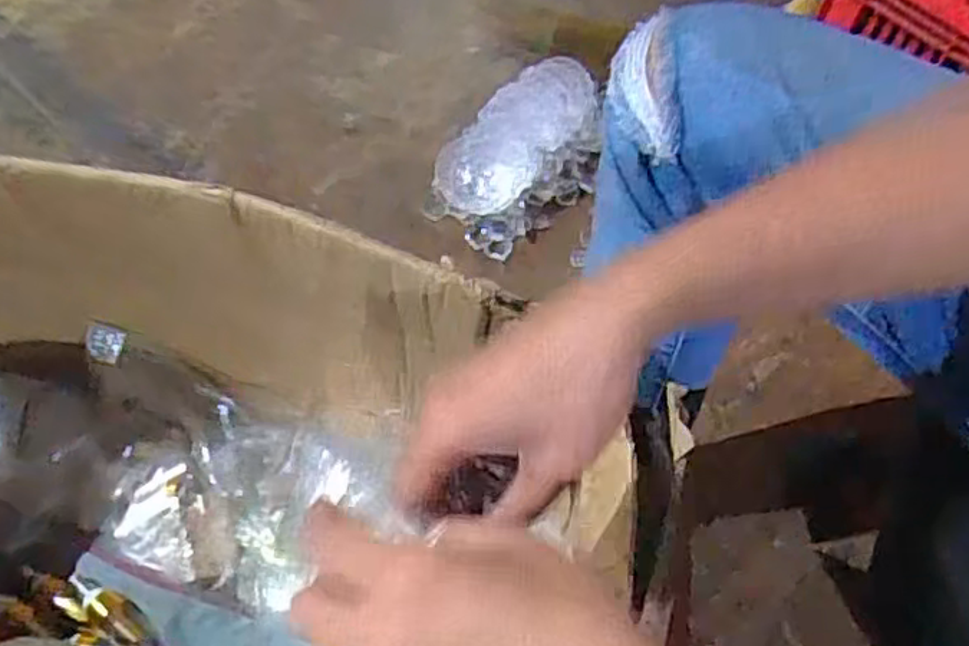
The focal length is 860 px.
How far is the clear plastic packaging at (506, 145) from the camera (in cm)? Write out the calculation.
Endpoints: (584, 66), (440, 216)
True size ≈ 26.6 cm
Apparent size = √((584 − 440)² + (216 − 66)²) = 208 px
Depth = focal length × true size ÷ apparent size = 860 × 26.6 ÷ 208 = 110.0 cm
